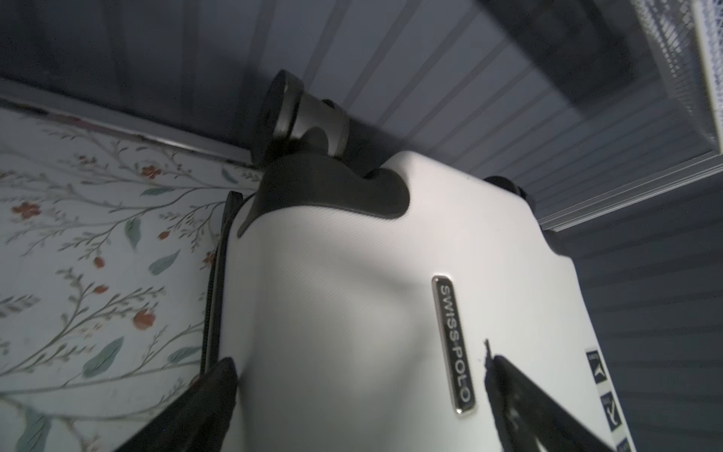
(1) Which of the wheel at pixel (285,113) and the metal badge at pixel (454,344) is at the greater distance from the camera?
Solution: the wheel
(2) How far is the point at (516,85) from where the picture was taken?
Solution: 13 in
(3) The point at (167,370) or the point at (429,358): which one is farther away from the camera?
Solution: the point at (167,370)
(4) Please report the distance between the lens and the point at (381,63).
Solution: 11 in
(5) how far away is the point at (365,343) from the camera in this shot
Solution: 4 in
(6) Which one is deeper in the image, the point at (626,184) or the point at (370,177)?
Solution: the point at (626,184)
